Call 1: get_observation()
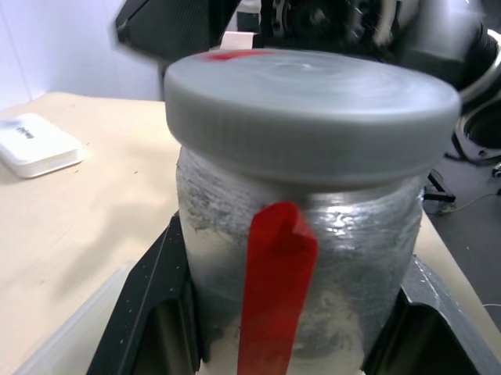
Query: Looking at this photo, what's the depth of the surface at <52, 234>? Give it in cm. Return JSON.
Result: {"estimate_cm": 26.9}
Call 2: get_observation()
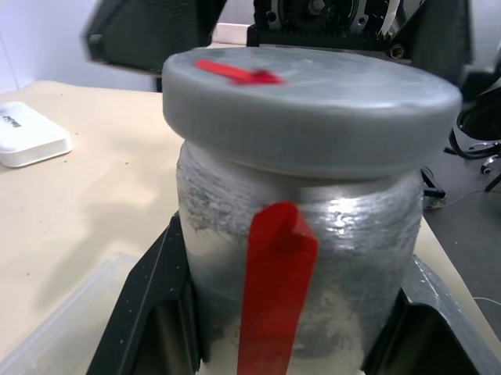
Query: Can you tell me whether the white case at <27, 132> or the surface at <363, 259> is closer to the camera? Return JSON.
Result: {"estimate": "surface at <363, 259>"}
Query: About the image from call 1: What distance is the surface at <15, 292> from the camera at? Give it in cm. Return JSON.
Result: {"estimate_cm": 21.6}
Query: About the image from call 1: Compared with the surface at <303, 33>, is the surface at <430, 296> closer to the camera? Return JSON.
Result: {"estimate": true}
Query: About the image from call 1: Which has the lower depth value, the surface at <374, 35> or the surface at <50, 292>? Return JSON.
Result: {"estimate": "surface at <374, 35>"}
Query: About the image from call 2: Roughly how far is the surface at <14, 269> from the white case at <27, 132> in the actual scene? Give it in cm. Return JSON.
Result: {"estimate_cm": 20.4}
